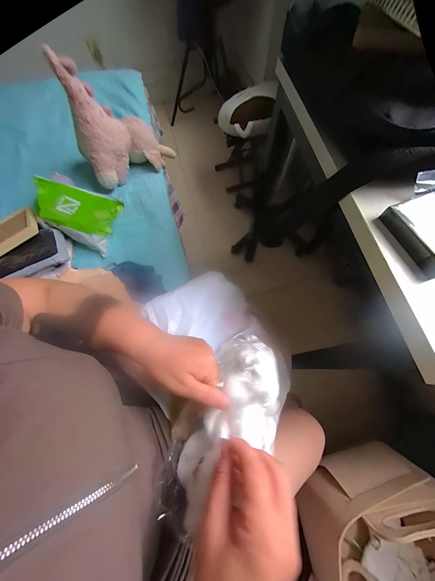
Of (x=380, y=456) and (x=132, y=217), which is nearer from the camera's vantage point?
(x=380, y=456)

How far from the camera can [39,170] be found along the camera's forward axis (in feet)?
2.475

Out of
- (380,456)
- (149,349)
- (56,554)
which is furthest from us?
(380,456)

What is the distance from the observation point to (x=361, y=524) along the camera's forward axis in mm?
494

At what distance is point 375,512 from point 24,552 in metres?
0.511

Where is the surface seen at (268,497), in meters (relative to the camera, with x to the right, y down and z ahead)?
(0.040, 0.160, 0.152)

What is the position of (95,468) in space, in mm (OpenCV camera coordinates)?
(-108, 158, 175)

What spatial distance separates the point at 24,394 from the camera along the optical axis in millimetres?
149

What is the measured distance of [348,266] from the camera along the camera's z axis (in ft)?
3.032

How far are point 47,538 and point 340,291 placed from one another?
1.055 m

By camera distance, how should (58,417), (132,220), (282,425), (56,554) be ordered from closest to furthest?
(56,554) → (58,417) → (282,425) → (132,220)

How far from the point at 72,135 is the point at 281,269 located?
0.983 m

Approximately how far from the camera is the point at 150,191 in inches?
27.31

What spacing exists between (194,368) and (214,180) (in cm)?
155.6

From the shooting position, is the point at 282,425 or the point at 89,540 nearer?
the point at 89,540

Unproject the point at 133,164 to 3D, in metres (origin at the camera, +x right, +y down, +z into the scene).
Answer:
(-0.291, -0.434, 0.683)

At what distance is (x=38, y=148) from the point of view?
2.234 ft

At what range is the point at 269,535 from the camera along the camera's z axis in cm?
13.7

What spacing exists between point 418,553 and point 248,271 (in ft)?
3.300

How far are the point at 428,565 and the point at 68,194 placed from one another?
4.229ft

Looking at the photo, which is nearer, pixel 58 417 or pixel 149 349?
pixel 58 417

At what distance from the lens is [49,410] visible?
0.161 metres

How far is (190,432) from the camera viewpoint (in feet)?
0.872
